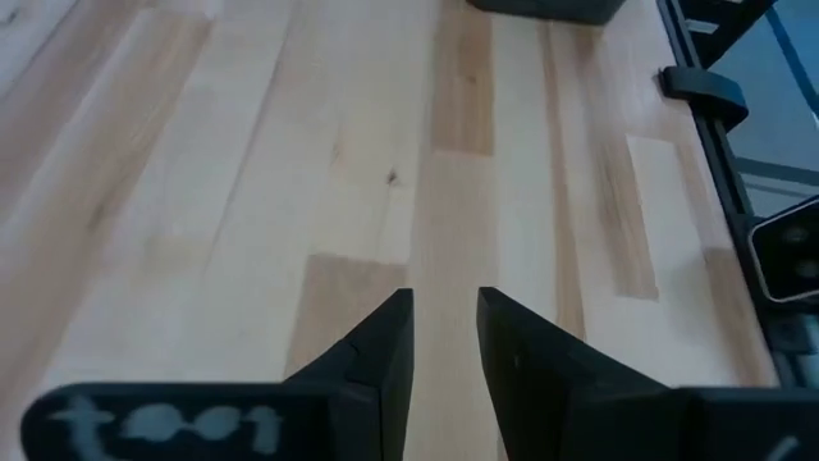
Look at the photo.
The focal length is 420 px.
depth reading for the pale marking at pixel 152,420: 3.5 cm
